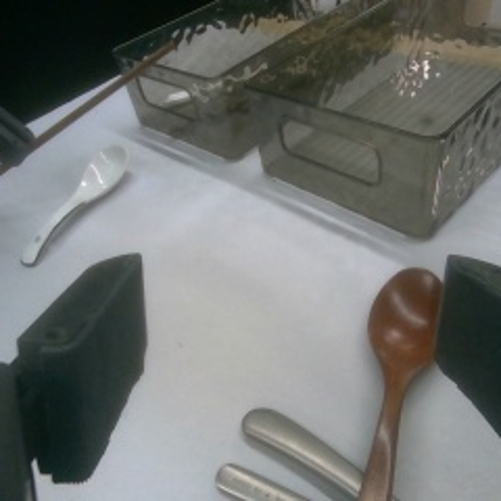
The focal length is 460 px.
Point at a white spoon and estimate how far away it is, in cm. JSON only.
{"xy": [105, 172], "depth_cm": 40.3}
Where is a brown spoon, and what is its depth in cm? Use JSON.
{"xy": [401, 322], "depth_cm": 23.1}
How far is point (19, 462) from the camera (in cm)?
4.9
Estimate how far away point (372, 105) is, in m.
0.42
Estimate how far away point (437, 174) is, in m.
0.25
